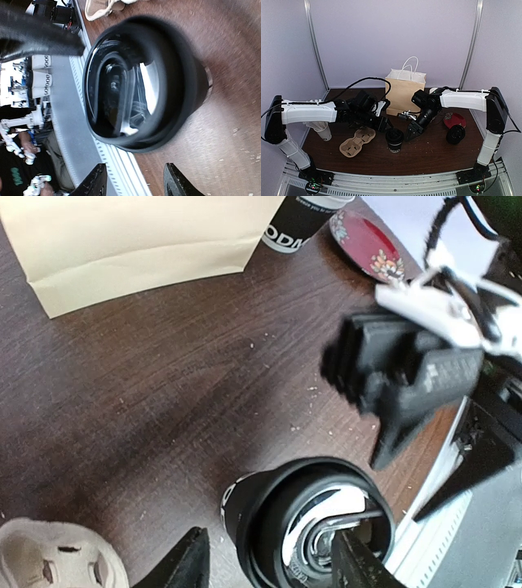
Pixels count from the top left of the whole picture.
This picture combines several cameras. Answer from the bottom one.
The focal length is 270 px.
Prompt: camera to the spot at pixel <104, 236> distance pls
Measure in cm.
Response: 14.6cm, roughly.

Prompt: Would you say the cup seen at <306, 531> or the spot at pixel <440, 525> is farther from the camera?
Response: I think the spot at pixel <440, 525>.

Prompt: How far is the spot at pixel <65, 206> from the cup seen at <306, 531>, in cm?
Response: I get 22.5cm.

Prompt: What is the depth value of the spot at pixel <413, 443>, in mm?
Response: Close to 328mm.

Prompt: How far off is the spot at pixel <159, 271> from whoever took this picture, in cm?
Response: That's 21.9cm.

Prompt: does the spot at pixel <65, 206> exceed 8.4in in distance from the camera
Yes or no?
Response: no

